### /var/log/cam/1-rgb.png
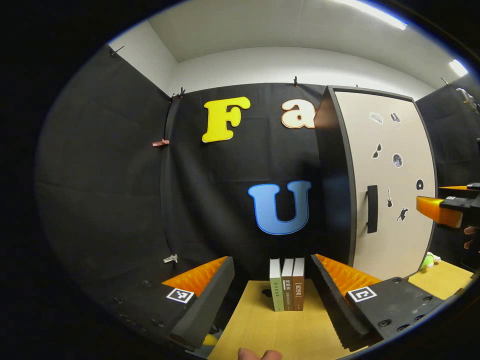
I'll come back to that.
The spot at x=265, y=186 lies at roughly 81.9 cm from the camera.
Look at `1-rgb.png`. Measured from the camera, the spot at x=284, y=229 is 79.0 cm away.
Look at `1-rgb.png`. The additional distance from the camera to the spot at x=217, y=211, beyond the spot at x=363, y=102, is 50.9 cm.
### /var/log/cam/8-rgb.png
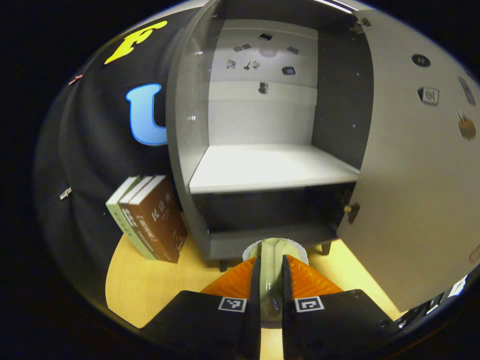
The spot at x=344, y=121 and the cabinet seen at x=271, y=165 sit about 23.3 cm from each other.
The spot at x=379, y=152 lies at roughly 20.2 cm from the camera.
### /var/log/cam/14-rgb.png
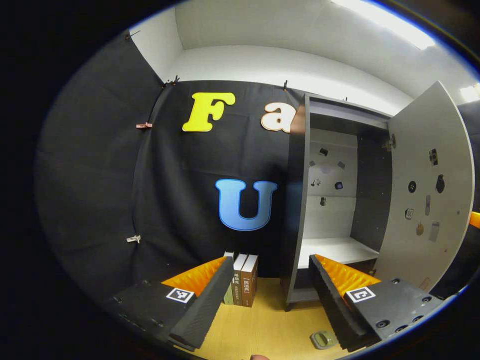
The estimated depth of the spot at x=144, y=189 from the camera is 82.5 cm.
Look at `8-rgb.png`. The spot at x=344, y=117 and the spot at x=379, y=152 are 16.5 cm apart.
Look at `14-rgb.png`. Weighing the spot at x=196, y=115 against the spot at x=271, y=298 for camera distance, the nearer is the spot at x=271, y=298.
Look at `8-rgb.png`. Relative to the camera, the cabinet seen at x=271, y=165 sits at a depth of 33.6 cm.
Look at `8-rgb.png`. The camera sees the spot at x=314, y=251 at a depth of 43.9 cm.
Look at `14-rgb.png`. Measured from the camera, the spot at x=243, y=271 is 50.1 cm away.
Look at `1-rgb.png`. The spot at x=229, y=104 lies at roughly 87.3 cm from the camera.
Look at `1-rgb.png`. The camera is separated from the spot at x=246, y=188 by 83.5 cm.
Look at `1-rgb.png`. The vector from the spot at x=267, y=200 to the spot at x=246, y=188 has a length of 13.2 cm.
